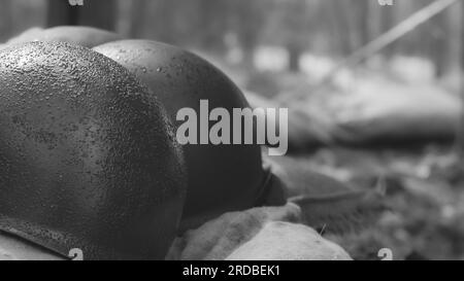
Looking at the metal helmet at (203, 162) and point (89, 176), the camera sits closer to point (89, 176).
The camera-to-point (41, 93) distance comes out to 38 in.
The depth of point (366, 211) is 53 in.
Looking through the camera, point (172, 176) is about 40 in away.
